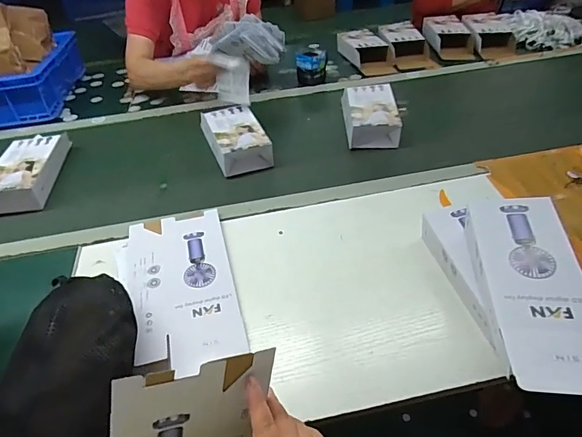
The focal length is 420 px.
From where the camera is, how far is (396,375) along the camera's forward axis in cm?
49.0

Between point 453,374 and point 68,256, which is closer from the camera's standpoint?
point 453,374

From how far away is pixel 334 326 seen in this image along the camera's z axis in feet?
1.786

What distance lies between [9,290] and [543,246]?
72.1 cm

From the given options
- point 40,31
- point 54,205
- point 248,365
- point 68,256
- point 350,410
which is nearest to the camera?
point 248,365

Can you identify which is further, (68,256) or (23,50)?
(23,50)

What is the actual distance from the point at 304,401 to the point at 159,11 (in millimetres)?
1020

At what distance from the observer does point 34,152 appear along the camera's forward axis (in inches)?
32.56

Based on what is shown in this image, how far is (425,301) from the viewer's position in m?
0.556

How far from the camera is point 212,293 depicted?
0.586 m

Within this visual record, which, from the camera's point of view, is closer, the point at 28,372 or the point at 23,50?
the point at 28,372

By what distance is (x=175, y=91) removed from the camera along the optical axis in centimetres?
108.9

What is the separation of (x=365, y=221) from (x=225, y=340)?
0.942 ft

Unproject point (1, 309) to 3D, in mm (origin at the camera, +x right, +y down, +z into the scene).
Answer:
(-415, 131, 604)

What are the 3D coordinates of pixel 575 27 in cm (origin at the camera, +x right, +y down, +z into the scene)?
(75.8, -50.8, 112.2)

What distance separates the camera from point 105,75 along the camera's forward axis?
123.1 cm

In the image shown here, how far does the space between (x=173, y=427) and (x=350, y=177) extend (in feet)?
1.901

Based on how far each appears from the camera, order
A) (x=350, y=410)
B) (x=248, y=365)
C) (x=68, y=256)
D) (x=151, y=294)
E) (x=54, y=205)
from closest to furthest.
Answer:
(x=248, y=365) → (x=350, y=410) → (x=151, y=294) → (x=68, y=256) → (x=54, y=205)

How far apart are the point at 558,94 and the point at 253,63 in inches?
30.85

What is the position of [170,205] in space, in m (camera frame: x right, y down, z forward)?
(-0.236, -0.026, 0.826)

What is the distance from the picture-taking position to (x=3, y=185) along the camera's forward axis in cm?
73.7

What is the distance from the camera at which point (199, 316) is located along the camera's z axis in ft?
1.832

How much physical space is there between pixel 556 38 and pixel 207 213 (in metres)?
1.014
